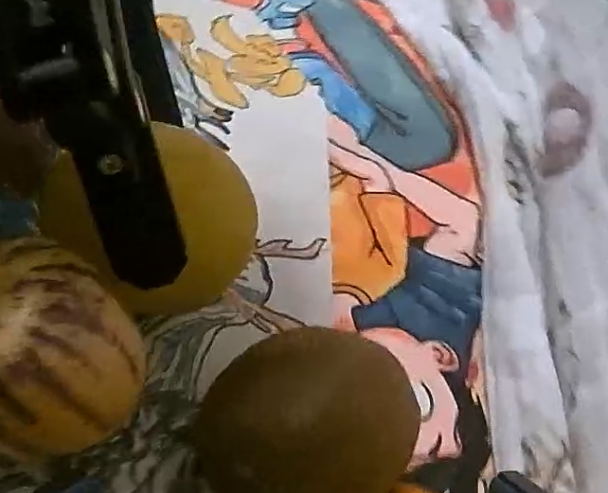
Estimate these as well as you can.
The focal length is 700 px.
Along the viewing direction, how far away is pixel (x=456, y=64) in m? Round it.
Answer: 0.33 meters
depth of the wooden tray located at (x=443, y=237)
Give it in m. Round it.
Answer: not found
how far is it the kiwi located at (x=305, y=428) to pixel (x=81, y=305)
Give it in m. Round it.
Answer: 0.06 meters
